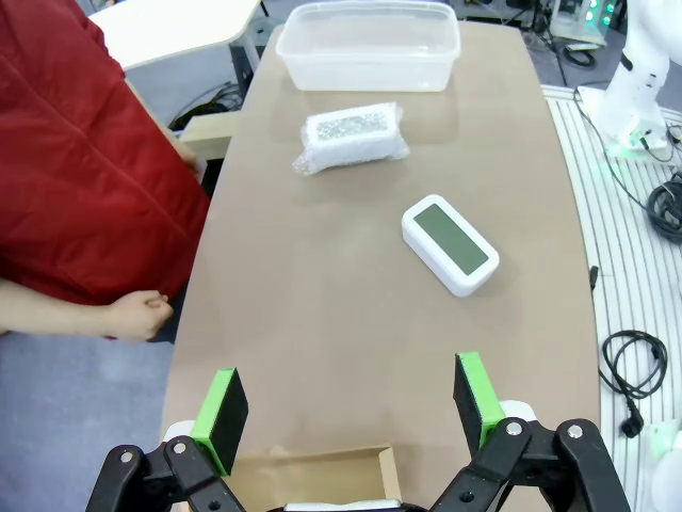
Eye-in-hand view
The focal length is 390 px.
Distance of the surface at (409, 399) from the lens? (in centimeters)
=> About 45.8 cm.
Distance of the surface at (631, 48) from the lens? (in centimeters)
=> About 54.5 cm.
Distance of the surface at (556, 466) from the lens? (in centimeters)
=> About 8.9 cm.
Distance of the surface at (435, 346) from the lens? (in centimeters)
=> About 48.2 cm.
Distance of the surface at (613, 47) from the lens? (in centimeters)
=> About 203.4 cm.
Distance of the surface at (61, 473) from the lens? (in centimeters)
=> About 128.8 cm.
